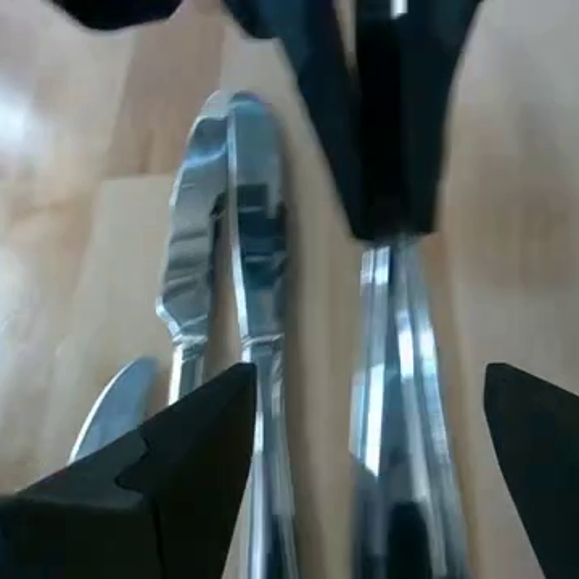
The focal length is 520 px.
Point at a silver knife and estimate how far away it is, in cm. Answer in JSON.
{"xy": [200, 185], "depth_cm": 19.7}
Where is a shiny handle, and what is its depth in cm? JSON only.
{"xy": [267, 512], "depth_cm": 14.5}
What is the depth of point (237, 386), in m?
0.09
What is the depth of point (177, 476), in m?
0.06
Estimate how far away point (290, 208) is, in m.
0.19
